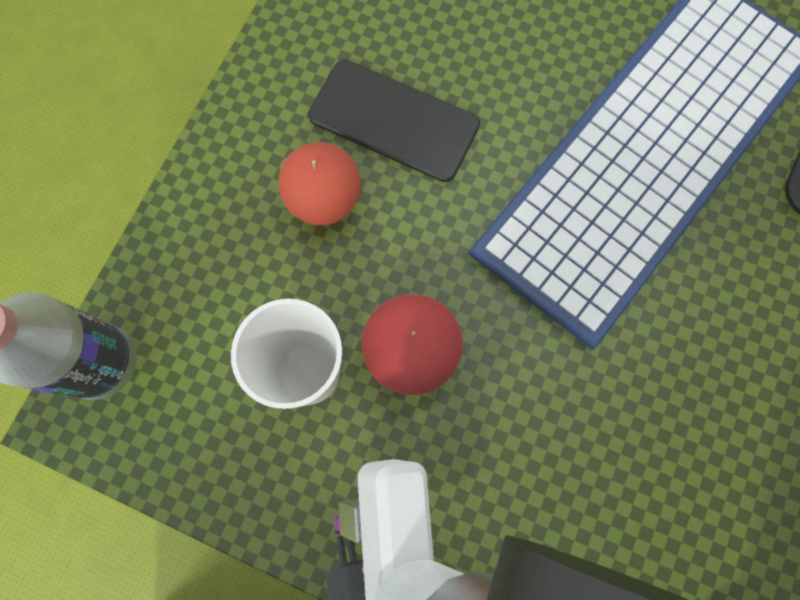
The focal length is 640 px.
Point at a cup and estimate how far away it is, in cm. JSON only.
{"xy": [287, 354], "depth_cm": 51.9}
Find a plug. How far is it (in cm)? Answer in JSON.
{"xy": [346, 575], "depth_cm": 37.6}
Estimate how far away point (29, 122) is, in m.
1.469
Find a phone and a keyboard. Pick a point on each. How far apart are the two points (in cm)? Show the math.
Phone: at (394, 120), depth ≈ 56.8 cm
Keyboard: at (641, 163), depth ≈ 54.9 cm
Difference across the image ≈ 21.7 cm
Depth difference = 56.8 − 54.9 = 1.9 cm
Distance = √(difference across the image² + depth difference²) = √(21.7² + 1.9²) = 21.8 cm
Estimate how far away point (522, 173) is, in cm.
56.5
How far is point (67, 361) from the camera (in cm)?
42.2
